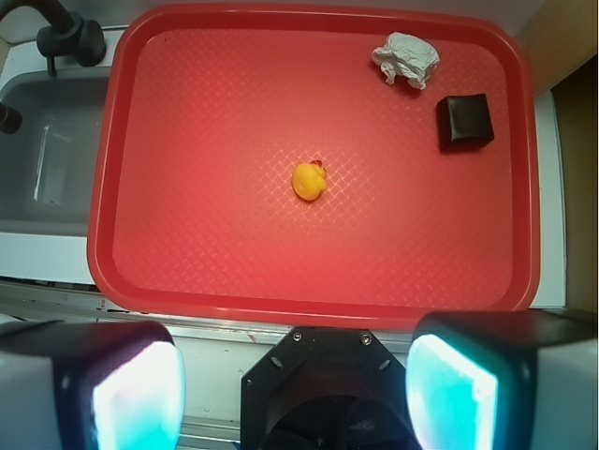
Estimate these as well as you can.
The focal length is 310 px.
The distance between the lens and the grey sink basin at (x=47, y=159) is 36 cm.
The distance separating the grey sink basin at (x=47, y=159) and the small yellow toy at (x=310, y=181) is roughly 32 cm.
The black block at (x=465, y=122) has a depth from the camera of 30 cm.
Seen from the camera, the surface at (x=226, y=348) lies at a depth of 32 cm.
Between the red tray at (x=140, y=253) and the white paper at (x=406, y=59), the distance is 34 cm.
